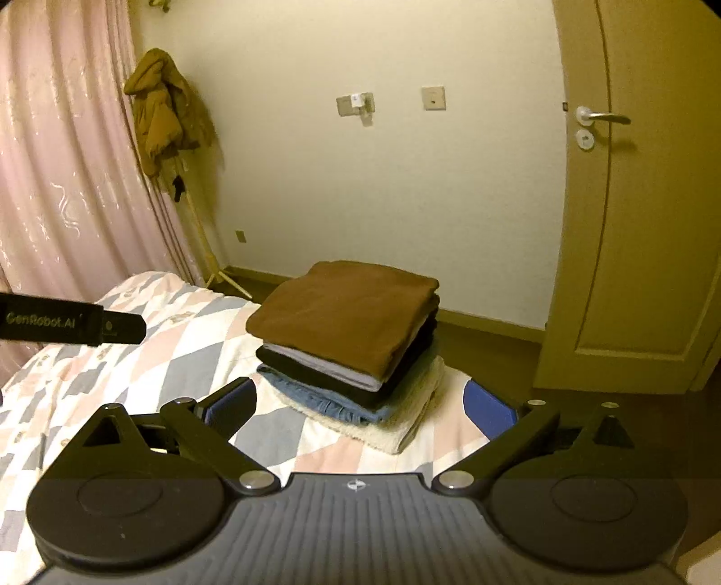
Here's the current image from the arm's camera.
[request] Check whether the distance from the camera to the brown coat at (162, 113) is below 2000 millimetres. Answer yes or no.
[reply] yes
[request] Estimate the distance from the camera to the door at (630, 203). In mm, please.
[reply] 693
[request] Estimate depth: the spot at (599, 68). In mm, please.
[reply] 523
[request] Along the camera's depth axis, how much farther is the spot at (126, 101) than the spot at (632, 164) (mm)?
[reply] 680
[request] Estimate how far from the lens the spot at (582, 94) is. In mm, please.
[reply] 593
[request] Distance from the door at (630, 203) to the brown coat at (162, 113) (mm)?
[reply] 2050
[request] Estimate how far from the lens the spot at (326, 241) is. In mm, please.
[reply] 1801
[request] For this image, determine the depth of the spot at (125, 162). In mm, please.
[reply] 1481
